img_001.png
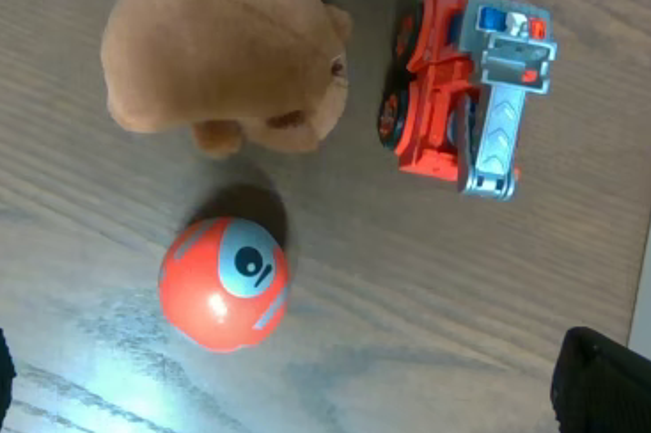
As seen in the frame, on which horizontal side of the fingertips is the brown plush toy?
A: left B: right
A: left
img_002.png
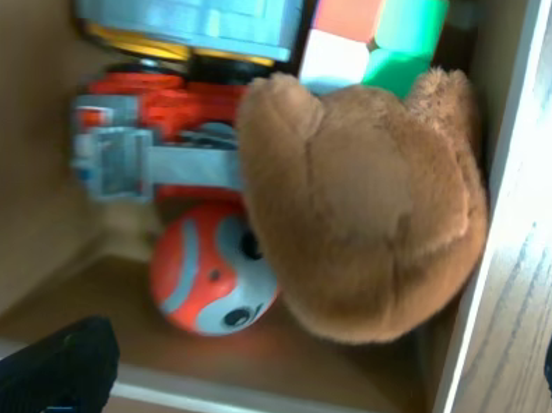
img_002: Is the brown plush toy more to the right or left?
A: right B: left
A: right
